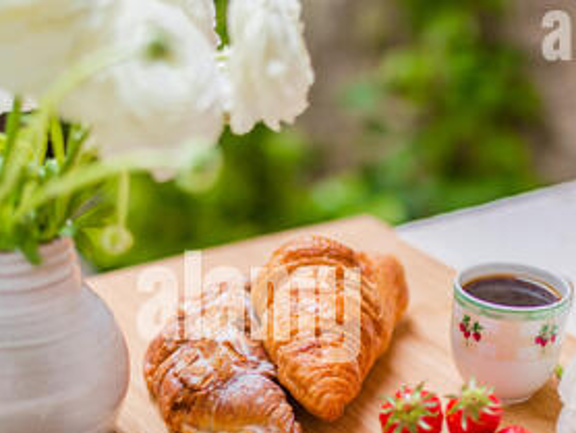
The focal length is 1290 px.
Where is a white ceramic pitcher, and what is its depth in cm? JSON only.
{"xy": [5, 371], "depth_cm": 68.1}
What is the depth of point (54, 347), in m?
0.69
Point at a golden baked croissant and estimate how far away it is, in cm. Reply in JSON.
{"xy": [220, 380], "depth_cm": 78.4}
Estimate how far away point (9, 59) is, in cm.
59.6
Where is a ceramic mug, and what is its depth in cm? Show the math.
Pixel: (508, 332)
Edge pixels: (504, 400), (512, 264)
Span in pixels = √((512 − 504)² + (400 − 264)²) = 136 px
True span ≈ 8.4 cm
Distance from the camera = focal length × true span / span in pixels = 1290 × 8.4 / 136 = 79.7 cm
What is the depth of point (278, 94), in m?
0.64
